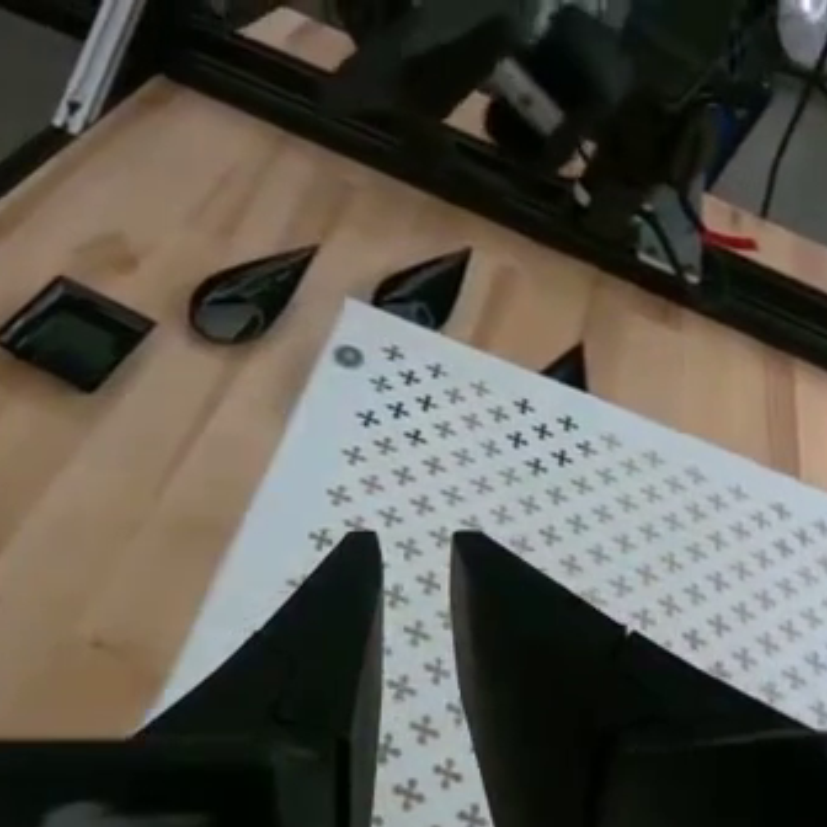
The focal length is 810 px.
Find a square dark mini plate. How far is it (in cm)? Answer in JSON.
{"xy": [75, 333], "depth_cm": 42.7}
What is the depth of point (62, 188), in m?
0.508
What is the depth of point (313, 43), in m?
0.698
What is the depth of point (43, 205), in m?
0.494
